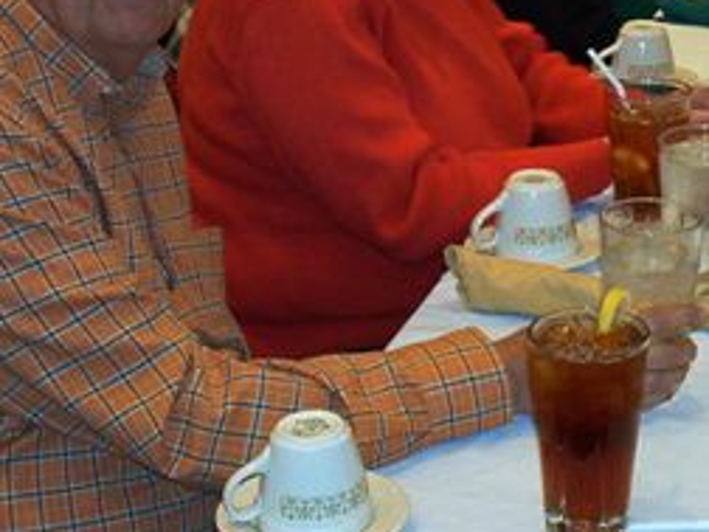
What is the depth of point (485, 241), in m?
1.80
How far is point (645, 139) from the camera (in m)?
1.90
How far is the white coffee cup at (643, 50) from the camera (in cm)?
225.4
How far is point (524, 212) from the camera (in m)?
1.76
